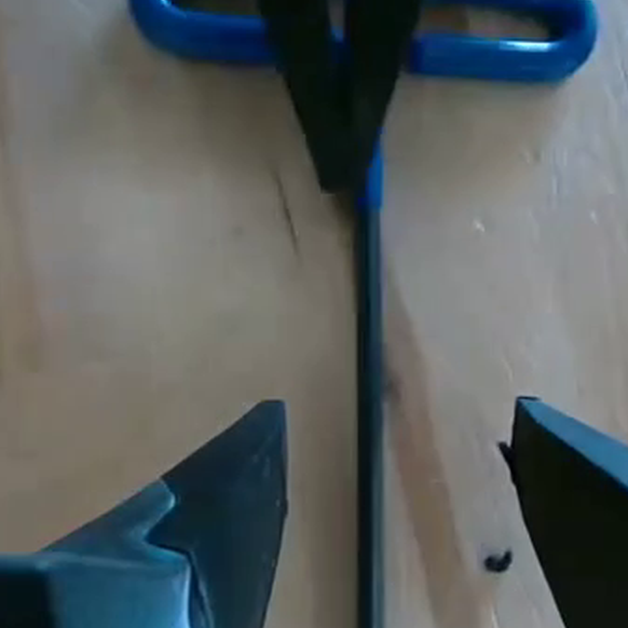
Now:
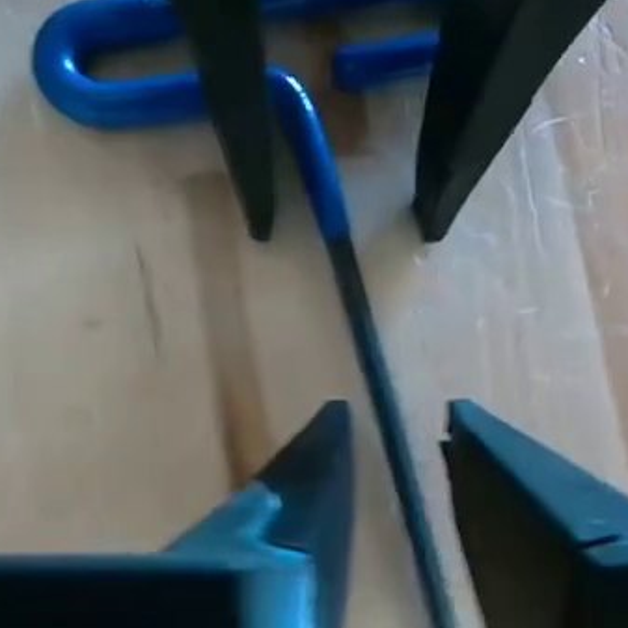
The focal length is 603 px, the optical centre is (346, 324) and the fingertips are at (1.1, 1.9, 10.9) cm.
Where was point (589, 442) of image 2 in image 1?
out of view
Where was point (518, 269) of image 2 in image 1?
[624, 165]
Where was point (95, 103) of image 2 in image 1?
[186, 32]
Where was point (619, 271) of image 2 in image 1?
out of view
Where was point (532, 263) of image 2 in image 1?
out of view
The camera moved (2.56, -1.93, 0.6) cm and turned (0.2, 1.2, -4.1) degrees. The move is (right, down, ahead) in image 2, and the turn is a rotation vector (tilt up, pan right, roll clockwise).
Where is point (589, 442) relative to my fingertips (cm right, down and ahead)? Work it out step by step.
In image 1: out of view, so can't triangulate
Depth ≈ 13.3 cm
Right of the camera = (x - centre x) * depth / focal length = (589 - 346) * 13.3 / 603 = 5.4 cm
Down from the camera = (y - centre y) * depth / focal length = (442 - 324) * 13.3 / 603 = 2.6 cm
Offset = (right, down, depth) - fingertips = (5.4, 2.6, 13.3) - (1.1, 1.9, 10.9) = (4.3, 0.7, 2.4) cm
Between the fingers? no
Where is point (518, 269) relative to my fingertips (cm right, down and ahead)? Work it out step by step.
In image 1: (624, 165)
Lens distortion: small
Without the rotation = (624, 165) rotated by (-0.2, -1.2, 4.1) degrees = (619, 188)
Shift in x = 619 - 518 = 101 px
Pixels from centre = 619 - 346 = 273 px
Depth = (focal length * move right - pixels from centre * move ahead) / shift = (603 * 2.56 - 273 * 0.6) / 101 = (1543.68 - 163.8) / 101 = 1379.88 / 101 = 13.7 cm
Right of the camera = (x - centre x) * depth / focal length = (518 - 346) * 13.7 / 603 = 3.9 cm
Down from the camera = (y - centre y) * depth / focal length = (269 - 324) * 13.7 / 603 = -1.2 cm
Offset = (right, down, depth) - fingertips = (3.9, -1.2, 13.7) - (1.1, 1.9, 10.9) = (2.8, -3.1, 2.8) cm
Between the fingers? no
